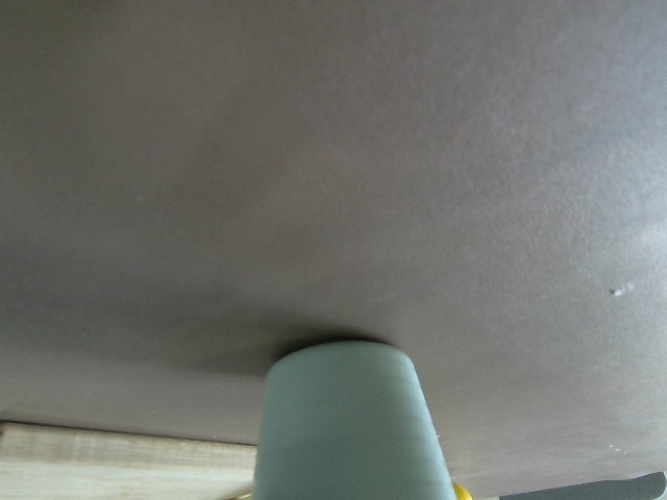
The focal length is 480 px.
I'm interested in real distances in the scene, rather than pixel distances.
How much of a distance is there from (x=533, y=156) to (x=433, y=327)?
87mm

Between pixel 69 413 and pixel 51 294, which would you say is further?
pixel 69 413

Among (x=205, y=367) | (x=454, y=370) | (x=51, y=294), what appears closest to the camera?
(x=51, y=294)

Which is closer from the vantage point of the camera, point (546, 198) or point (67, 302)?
point (546, 198)

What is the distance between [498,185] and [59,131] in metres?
0.09

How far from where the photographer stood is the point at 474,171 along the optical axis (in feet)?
0.33

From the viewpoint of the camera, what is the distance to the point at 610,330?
0.19 meters

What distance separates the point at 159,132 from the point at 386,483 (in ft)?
0.36

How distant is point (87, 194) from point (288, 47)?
53 millimetres

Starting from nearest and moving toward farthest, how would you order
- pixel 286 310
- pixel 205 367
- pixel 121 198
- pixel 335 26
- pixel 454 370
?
1. pixel 335 26
2. pixel 121 198
3. pixel 286 310
4. pixel 205 367
5. pixel 454 370

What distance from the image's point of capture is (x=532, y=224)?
12.0 cm

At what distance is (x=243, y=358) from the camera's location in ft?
0.60

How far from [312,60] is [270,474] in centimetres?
12.2

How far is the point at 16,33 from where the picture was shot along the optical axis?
0.07 metres

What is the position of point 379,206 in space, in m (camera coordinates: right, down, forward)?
(0.010, -0.009, 0.109)

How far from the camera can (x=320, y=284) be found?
0.14m

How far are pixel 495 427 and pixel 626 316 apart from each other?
182 millimetres

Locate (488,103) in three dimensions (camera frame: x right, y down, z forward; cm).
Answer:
(2.7, -2.6, 8.6)

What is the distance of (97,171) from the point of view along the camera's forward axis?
92 mm

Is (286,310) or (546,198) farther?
(286,310)

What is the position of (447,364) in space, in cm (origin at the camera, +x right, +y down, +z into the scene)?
(4.8, 5.0, 20.7)

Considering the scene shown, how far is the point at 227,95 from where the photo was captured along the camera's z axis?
3.14 inches

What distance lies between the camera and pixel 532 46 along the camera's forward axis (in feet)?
0.25
